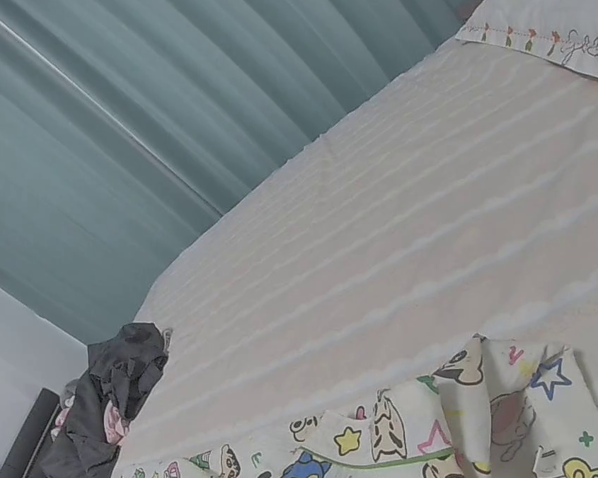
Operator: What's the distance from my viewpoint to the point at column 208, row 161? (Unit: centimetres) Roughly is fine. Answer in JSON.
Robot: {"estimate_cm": 168}
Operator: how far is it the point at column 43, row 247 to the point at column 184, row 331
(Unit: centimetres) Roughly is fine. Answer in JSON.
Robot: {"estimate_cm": 177}
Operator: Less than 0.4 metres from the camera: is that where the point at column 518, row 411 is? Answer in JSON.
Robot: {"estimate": true}
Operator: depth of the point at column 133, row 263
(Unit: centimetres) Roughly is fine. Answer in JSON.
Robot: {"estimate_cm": 202}
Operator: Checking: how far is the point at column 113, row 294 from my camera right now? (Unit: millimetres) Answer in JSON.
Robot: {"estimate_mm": 2169}
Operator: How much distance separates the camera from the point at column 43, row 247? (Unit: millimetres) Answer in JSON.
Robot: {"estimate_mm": 2006}
